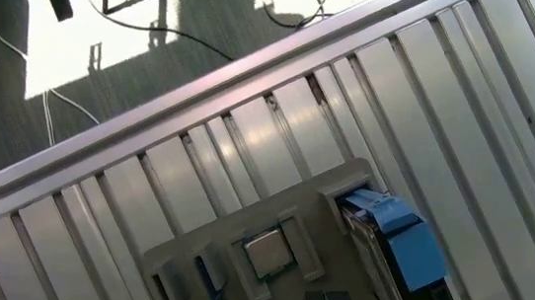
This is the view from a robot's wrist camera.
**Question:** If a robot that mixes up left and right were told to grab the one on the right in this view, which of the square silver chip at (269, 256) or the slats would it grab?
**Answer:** the square silver chip

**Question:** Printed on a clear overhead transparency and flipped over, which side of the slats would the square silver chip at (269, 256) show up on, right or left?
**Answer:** right

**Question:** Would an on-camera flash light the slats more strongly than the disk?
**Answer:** no

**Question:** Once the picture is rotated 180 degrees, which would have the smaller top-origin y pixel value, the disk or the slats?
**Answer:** the disk

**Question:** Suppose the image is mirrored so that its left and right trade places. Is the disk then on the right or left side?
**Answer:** left

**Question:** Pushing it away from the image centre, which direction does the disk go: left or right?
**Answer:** right

